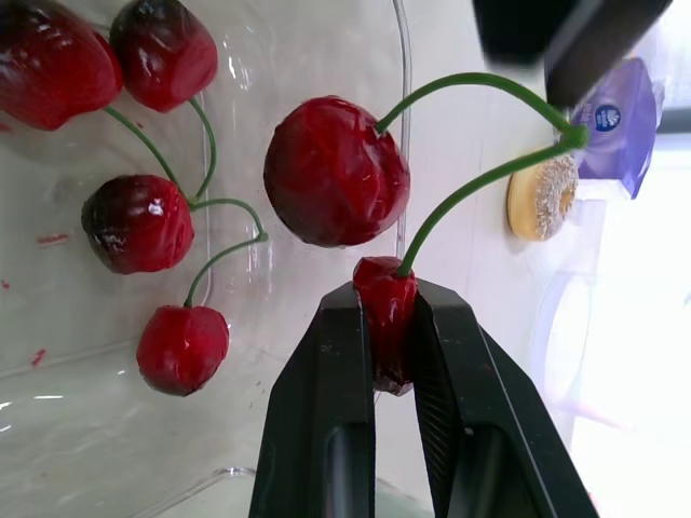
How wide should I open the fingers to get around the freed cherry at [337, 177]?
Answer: 1.2 inches
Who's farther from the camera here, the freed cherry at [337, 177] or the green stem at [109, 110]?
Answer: the green stem
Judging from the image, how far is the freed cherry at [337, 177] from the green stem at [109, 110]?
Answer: 3.3 inches
